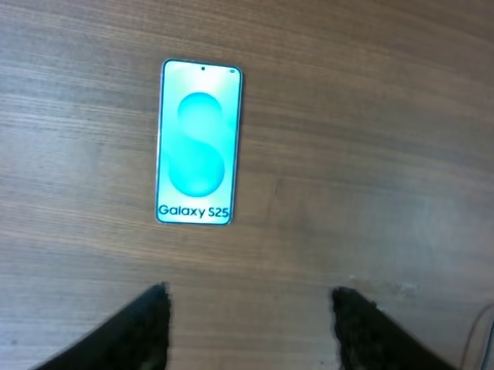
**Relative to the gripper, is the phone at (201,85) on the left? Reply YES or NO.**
YES.

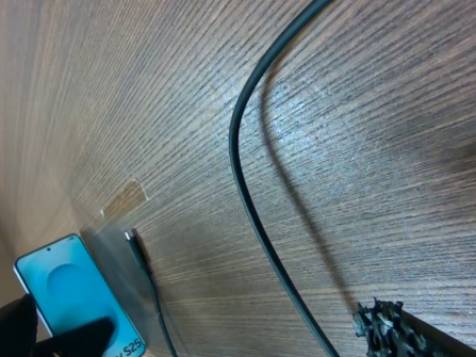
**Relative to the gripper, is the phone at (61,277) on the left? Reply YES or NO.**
YES.

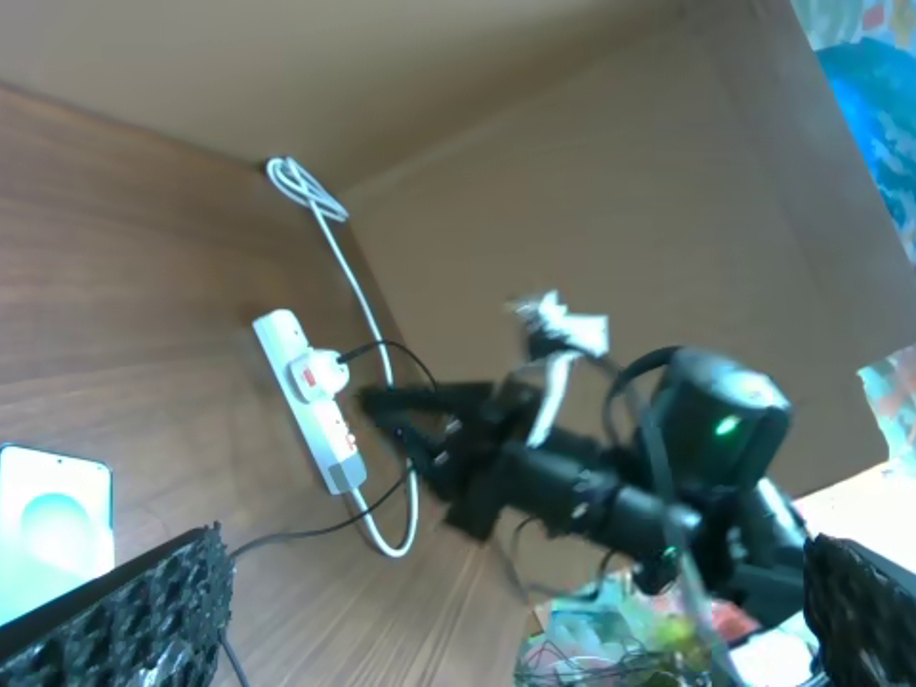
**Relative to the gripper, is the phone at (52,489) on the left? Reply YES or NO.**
YES.

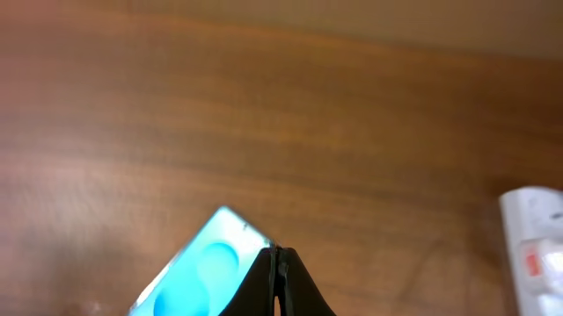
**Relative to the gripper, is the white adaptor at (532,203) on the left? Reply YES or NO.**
NO.

